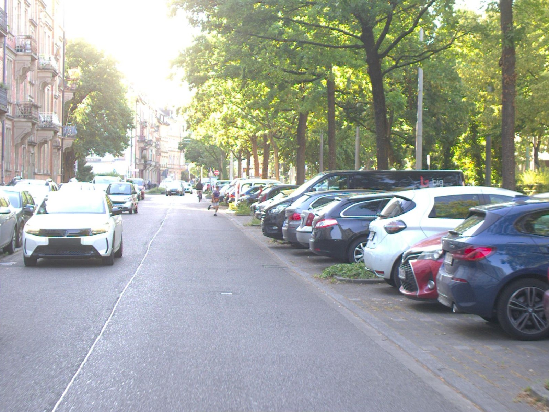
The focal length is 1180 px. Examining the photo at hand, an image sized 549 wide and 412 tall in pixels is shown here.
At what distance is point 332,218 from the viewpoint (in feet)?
72.4

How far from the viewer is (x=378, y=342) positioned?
12.1 metres

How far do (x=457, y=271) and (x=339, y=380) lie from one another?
3120 millimetres

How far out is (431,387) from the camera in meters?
9.46

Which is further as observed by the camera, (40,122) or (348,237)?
(40,122)

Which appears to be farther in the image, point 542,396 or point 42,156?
point 42,156

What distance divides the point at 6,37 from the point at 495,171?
3096cm

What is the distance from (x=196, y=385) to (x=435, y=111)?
6087cm

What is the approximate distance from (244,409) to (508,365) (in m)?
3.18

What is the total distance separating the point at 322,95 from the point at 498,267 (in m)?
41.1

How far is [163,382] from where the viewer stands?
916 cm

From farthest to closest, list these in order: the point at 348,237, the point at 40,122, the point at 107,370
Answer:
the point at 40,122, the point at 348,237, the point at 107,370

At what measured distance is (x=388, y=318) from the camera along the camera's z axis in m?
14.3

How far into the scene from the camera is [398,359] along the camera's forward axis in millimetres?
10924

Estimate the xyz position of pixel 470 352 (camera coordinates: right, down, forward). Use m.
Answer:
(1.88, 1.39, 11.27)

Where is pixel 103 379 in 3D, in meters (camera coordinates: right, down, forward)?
(-1.34, 1.35, 9.20)

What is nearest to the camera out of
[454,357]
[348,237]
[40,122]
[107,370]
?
[107,370]

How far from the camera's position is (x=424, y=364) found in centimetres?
1069

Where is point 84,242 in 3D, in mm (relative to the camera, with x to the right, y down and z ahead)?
(-3541, 680, 21839)

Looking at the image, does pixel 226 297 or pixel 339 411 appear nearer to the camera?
pixel 339 411

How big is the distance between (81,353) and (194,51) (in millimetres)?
48327

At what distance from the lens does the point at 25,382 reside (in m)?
9.05

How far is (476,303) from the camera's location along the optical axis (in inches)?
473
